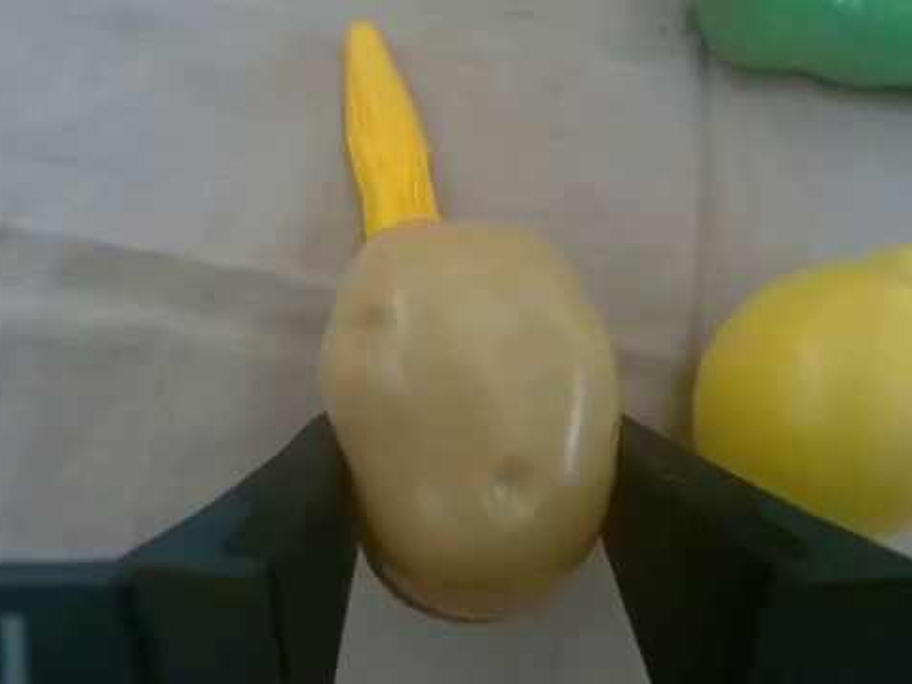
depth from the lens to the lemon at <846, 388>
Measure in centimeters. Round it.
~9 centimeters
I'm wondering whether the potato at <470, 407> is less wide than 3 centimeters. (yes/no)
no
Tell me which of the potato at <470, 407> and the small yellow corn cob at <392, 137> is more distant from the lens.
the small yellow corn cob
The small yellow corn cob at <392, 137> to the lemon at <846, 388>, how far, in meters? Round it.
~0.09 meters
